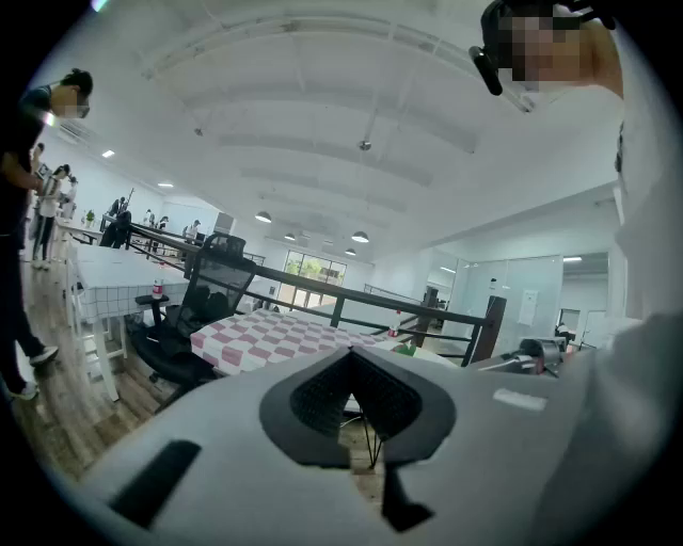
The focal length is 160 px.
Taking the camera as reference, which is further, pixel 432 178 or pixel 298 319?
pixel 432 178

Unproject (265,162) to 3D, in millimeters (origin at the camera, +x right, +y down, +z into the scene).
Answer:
(-2283, -3151, 3843)

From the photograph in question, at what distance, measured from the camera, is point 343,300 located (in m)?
1.269

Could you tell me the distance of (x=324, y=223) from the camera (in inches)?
247.13

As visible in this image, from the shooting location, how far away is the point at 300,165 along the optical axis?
3.829 metres

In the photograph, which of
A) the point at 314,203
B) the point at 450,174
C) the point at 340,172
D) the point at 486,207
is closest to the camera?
the point at 486,207

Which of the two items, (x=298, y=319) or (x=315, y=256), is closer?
(x=298, y=319)

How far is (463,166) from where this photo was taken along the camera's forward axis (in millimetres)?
2332

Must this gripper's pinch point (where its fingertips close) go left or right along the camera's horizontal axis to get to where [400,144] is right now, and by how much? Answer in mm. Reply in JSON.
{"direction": "right", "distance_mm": 1077}

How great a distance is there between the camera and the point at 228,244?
3.440 ft

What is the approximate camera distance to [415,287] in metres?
3.926

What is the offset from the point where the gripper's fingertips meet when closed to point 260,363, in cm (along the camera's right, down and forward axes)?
(-32.7, 29.5, 41.8)

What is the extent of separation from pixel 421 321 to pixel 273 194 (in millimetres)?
6068

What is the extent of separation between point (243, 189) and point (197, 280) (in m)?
5.689

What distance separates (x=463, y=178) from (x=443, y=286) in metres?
3.008

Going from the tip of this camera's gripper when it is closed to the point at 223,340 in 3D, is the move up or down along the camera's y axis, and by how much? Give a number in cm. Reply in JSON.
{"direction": "down", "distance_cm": 24.0}

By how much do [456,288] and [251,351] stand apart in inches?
192.93

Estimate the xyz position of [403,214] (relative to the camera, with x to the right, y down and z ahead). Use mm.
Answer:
(1867, -1811, 4779)

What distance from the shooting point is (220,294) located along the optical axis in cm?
100.1

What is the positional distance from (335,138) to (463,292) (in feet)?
16.658

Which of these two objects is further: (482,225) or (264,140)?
(264,140)

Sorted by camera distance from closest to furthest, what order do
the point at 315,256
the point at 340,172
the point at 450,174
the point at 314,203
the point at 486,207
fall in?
1. the point at 486,207
2. the point at 450,174
3. the point at 340,172
4. the point at 314,203
5. the point at 315,256

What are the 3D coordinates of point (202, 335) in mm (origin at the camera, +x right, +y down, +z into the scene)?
(-608, 271, 531)

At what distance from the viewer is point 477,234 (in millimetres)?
2333

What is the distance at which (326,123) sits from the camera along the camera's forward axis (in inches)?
98.29

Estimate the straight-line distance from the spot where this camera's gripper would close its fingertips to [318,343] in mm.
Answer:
817

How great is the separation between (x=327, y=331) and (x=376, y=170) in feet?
12.485
